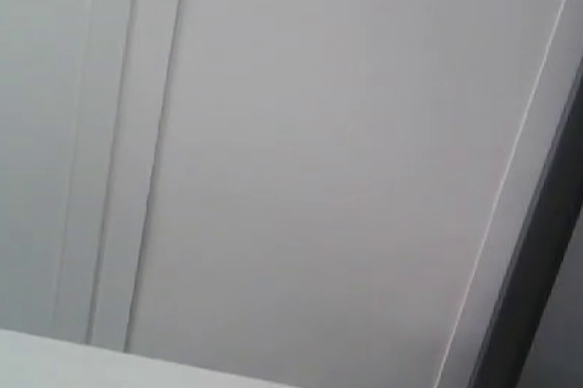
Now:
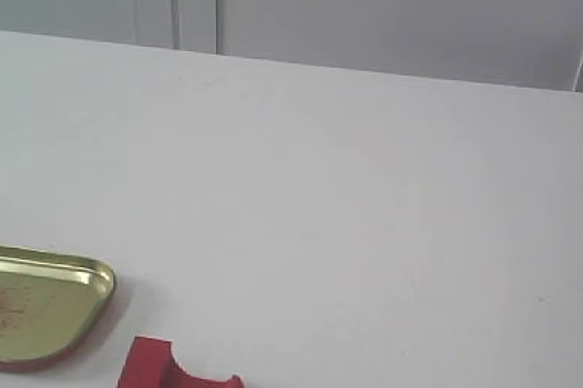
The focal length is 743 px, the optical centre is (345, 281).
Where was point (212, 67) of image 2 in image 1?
[126, 366]
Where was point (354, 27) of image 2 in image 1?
[253, 332]
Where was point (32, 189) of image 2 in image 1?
out of view
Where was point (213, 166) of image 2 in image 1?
out of view
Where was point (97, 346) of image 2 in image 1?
out of view
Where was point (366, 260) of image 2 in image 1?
out of view
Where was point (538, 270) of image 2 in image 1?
out of view
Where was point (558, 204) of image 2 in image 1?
out of view
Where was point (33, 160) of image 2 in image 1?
out of view
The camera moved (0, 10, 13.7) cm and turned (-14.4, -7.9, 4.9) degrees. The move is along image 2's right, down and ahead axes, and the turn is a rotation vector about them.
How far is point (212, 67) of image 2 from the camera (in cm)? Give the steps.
Match in image 1: (126, 366)
Lens distortion: small
With the camera's turn undone = (126, 366) rotated by (14.4, 7.9, -4.9) degrees = (234, 192)
Shift in y = 192 - 67 = 125 px
Pixels from centre = 192 - 281 = -89 px
Depth = (focal length × move down - pixels from centre × move ahead) / shift = (743 × 10 - (-89) × 13.7) / 125 = (7430 - (-1219.3)) / 125 = 8649.3 / 125 = 69.2 cm
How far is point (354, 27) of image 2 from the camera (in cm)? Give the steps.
Match in image 1: (253, 332)
Lens distortion: small
With the camera's turn undone = (253, 332) rotated by (14.4, 7.9, -4.9) degrees = (352, 147)
Shift in y = 147 - 27 = 120 px
Pixels from centre = 147 - 281 = -134 px
Depth = (focal length × move down - pixels from centre × move ahead) / shift = (743 × 10 - (-134) × 13.7) / 120 = (7430 - (-1835.8)) / 120 = 9265.8 / 120 = 77.2 cm
